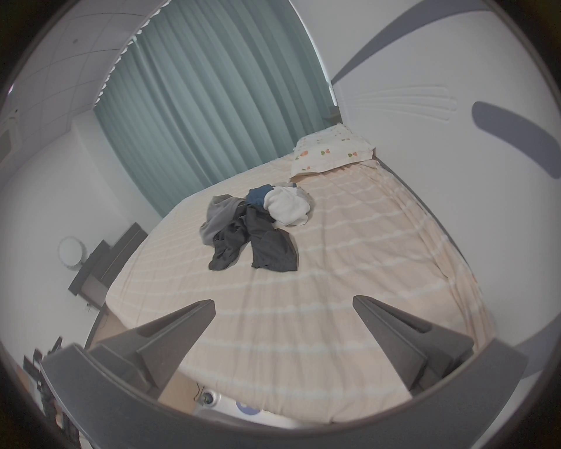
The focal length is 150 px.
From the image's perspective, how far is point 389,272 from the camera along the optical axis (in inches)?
10.27

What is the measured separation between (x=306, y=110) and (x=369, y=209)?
1388 mm

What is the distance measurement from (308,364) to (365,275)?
0.201 m

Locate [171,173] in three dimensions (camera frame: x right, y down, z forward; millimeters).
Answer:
(-1624, -767, 1897)

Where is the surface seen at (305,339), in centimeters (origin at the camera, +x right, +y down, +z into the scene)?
(4.7, 20.8, 23.4)

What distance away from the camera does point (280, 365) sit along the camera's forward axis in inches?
8.29

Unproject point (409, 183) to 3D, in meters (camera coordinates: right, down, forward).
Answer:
(0.379, -0.122, 0.349)

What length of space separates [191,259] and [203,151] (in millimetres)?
1581

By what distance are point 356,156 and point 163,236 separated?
1.385 meters

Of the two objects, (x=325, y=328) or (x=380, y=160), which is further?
(x=380, y=160)

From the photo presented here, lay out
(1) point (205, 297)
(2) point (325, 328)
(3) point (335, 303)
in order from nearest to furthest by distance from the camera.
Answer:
(2) point (325, 328) → (3) point (335, 303) → (1) point (205, 297)

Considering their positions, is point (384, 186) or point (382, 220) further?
point (384, 186)

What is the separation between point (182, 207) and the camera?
1.449 m

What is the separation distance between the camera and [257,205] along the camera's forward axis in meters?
0.591

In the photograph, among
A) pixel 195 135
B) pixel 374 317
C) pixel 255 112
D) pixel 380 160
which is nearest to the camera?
pixel 374 317

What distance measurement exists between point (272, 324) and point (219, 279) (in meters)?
0.241

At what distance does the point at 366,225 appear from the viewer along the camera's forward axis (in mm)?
376

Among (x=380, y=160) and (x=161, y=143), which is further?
(x=161, y=143)

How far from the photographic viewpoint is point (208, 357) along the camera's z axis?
25.7 cm

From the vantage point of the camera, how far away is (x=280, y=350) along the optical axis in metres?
0.233

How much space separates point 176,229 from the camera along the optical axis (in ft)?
3.247

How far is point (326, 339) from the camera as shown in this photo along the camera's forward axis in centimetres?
22.0

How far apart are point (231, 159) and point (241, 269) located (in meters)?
1.599
